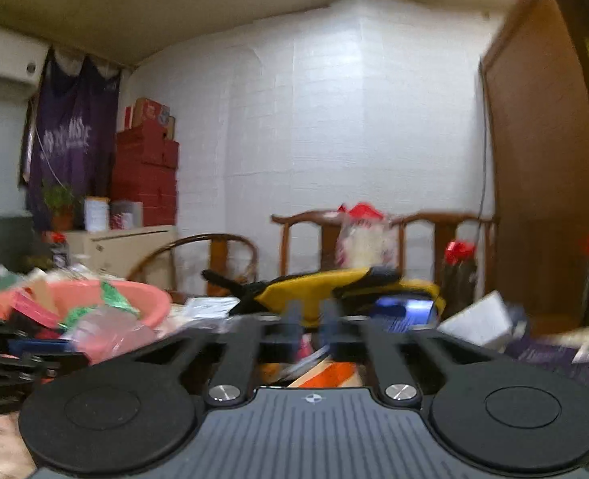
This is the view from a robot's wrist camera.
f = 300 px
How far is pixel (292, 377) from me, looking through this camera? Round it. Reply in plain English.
Roughly 0.3 m.
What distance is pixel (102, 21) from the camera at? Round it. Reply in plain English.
Pixel (102, 21) sits about 1.2 m away.
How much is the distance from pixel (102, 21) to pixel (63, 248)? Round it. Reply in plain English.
Roughly 1.4 m.
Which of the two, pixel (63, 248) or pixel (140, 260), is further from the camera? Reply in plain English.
It would be pixel (140, 260).
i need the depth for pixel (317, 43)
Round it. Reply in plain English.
Approximately 1.4 m.
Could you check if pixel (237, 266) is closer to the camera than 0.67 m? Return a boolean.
False
